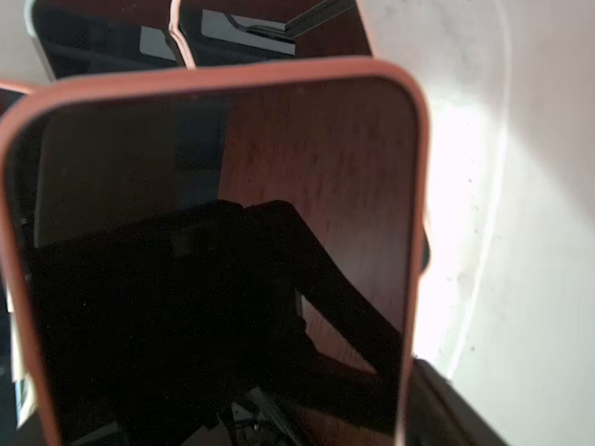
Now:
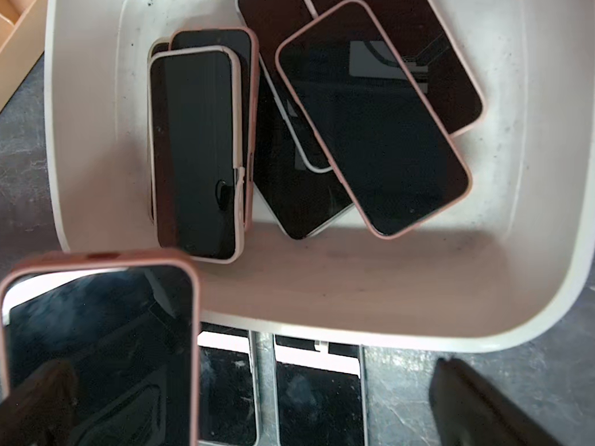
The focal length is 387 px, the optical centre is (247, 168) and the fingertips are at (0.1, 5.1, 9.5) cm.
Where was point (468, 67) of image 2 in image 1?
[425, 190]
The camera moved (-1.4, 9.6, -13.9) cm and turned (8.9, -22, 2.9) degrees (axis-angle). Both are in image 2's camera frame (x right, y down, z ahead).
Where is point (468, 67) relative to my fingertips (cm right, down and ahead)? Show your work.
Match in image 1: (425, 190)
Lens distortion: small
Without the rotation = (425, 190) rotated by (-8.9, 22, -2.9) degrees = (669, 253)
Shift in x = 669 - 468 = 201 px
Pixels from centre = 669 - 247 = 422 px
Depth = (focal length · move right - pixels from centre · move ahead) / shift = (387 · (-1.4) - 422 · (-13.9)) / 201 = (-541.8 - (-5865.8)) / 201 = 5324 / 201 = 26.5 cm
Right of the camera ≈ 15.2 cm
Down from the camera ≈ -6.4 cm
Offset = (right, down, depth) - fingertips = (15.2, -6.4, 26.5) - (0.1, 5.1, 9.5) = (15.1, -11.5, 17.0) cm
Between the fingers? no
